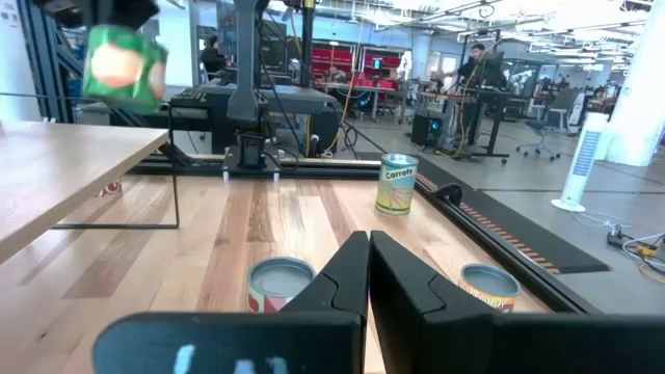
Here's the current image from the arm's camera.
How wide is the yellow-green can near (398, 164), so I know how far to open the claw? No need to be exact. 0.06 meters
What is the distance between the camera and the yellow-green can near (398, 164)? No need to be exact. 0.60 meters
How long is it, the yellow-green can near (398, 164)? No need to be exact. 0.11 meters
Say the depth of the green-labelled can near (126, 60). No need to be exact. 0.30 meters
